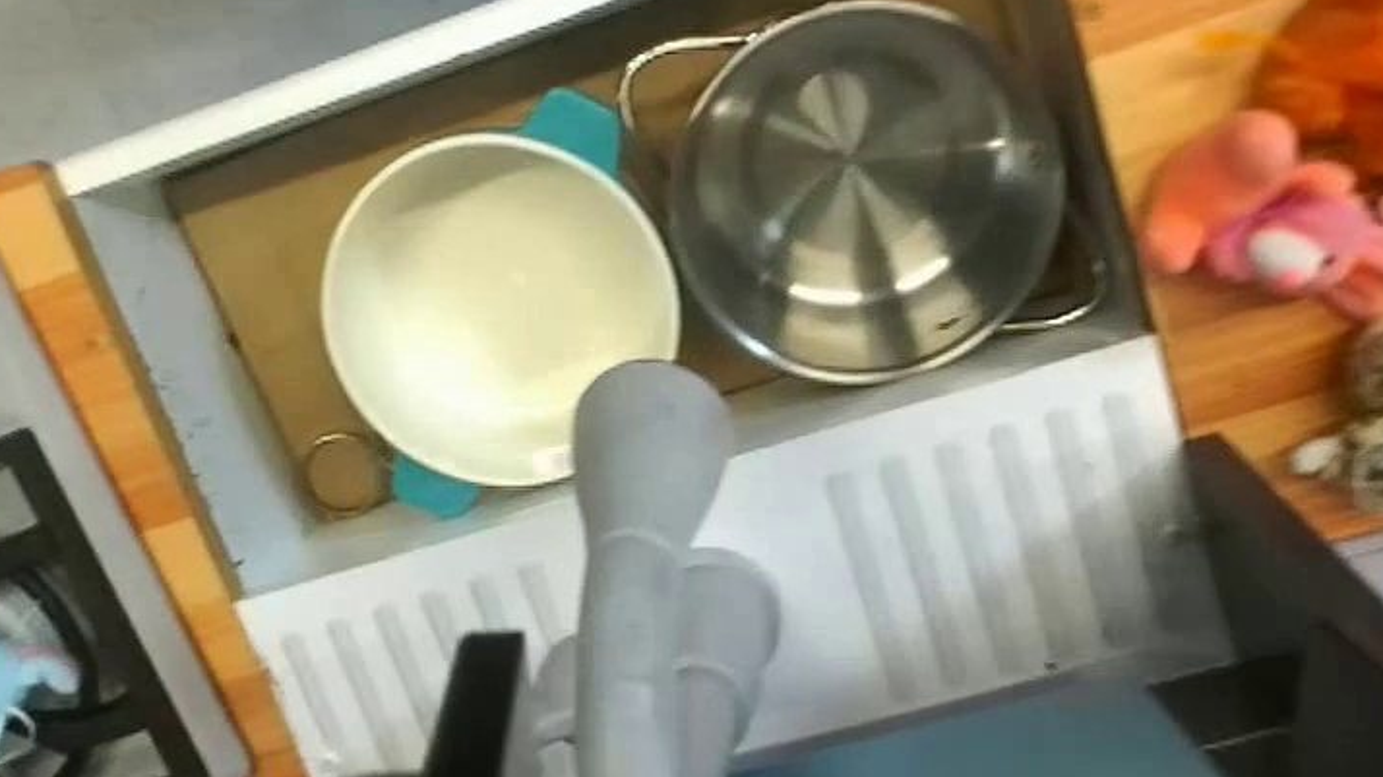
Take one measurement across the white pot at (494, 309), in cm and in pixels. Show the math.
Real span ≈ 12.5 cm
Edges: (342, 388), (657, 231)
Apparent span = √((657 − 342)² + (388 − 231)²) = 352 px
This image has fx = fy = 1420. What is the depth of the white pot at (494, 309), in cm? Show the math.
Depth = focal length × real span ÷ apparent span = 1420 × 12.5 ÷ 352 = 50.4 cm
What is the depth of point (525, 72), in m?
0.515
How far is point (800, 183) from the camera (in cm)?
49.7
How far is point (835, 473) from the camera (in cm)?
47.4
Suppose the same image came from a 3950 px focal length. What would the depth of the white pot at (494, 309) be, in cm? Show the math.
Depth = focal length × real span ÷ apparent span = 3950 × 12.5 ÷ 352 = 140.3 cm
